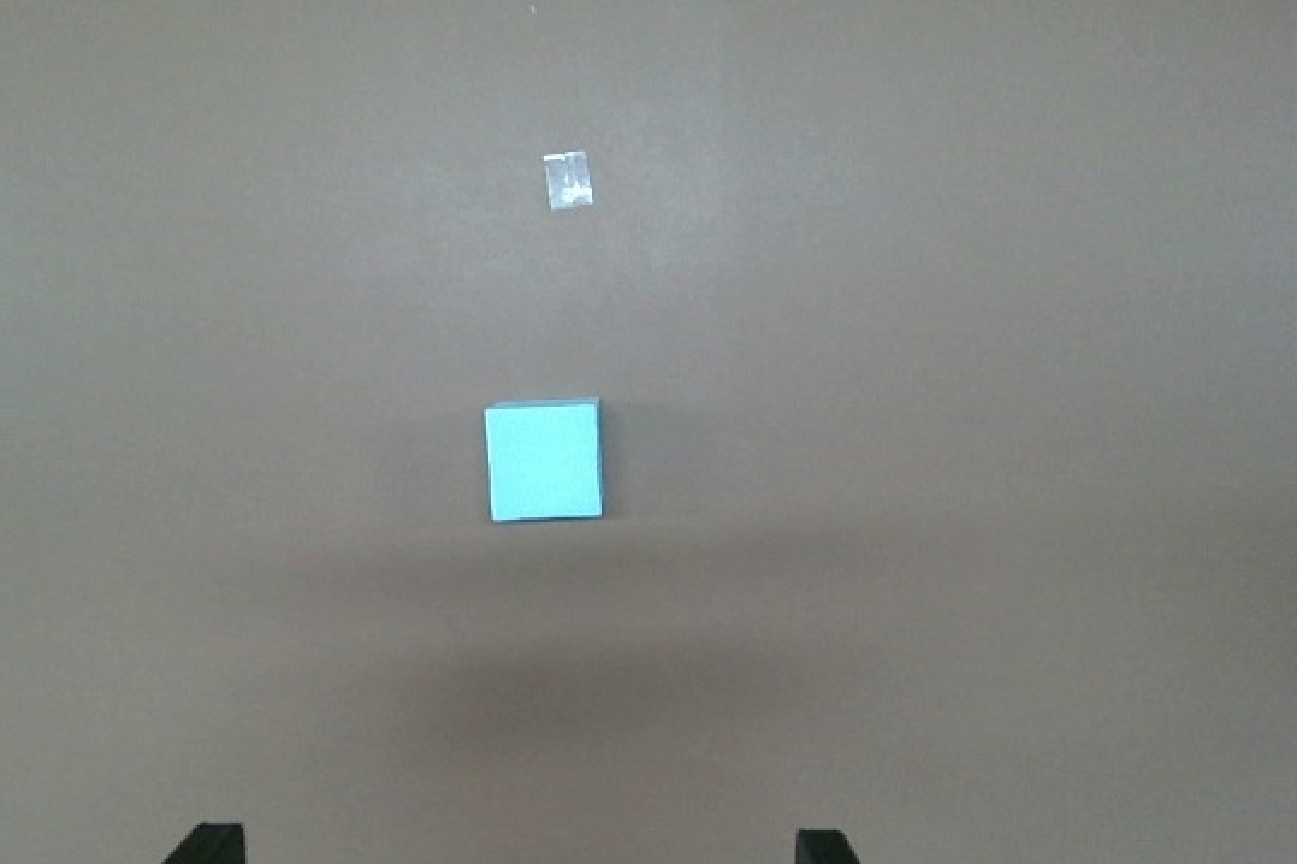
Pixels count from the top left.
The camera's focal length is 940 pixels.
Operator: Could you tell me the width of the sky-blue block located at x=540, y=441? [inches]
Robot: 2
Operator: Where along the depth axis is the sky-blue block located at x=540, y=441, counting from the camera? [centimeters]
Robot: 49
